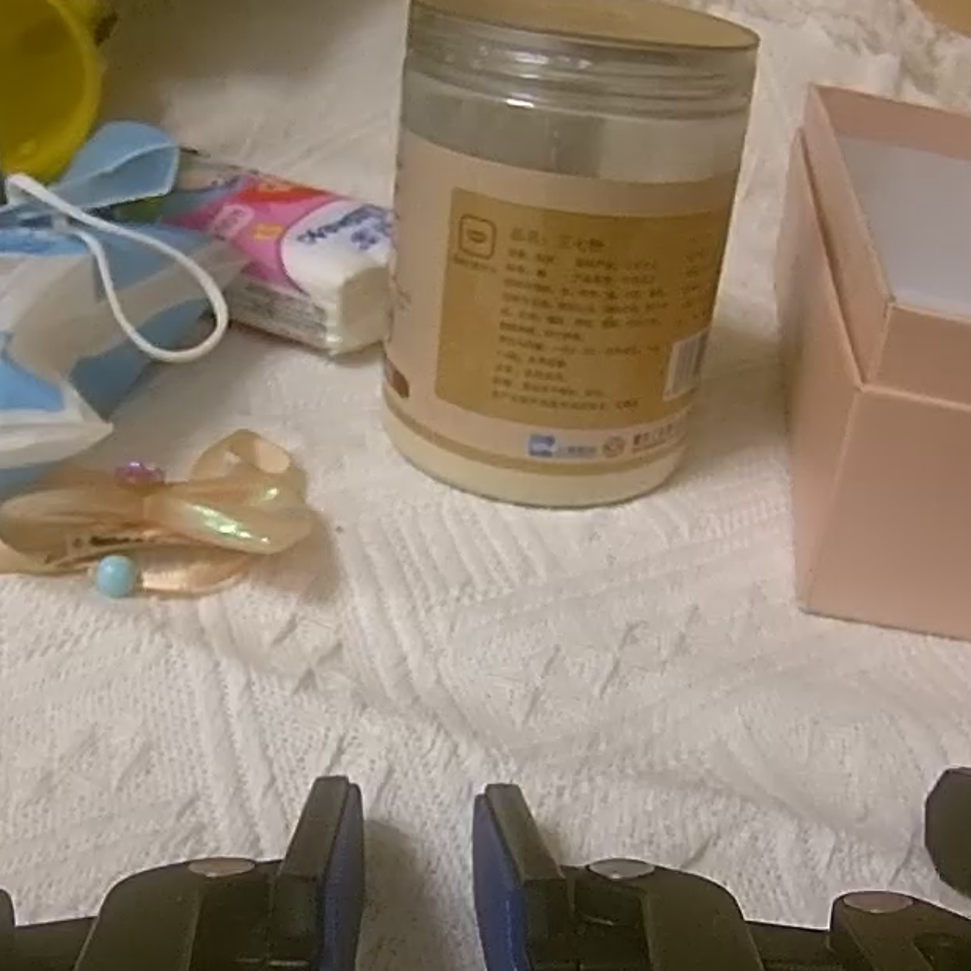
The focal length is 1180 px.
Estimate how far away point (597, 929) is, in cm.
9.9
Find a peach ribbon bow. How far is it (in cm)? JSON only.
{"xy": [146, 516], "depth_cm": 21.9}
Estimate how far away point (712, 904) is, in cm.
9.4
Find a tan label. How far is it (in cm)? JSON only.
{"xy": [563, 241], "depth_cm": 21.9}
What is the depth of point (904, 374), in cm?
19.5
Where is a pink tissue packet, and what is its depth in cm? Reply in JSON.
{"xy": [296, 256], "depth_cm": 29.8}
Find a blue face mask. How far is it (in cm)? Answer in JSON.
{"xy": [115, 241], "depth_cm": 24.3}
